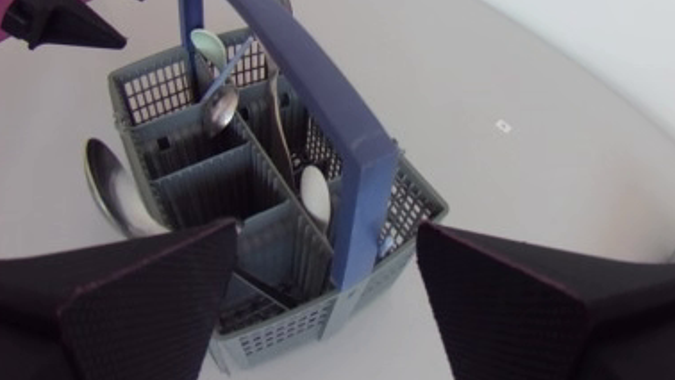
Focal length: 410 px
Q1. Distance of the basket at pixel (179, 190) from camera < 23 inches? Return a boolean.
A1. true

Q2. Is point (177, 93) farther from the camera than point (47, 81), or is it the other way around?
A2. point (47, 81)

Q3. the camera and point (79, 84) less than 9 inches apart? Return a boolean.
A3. false

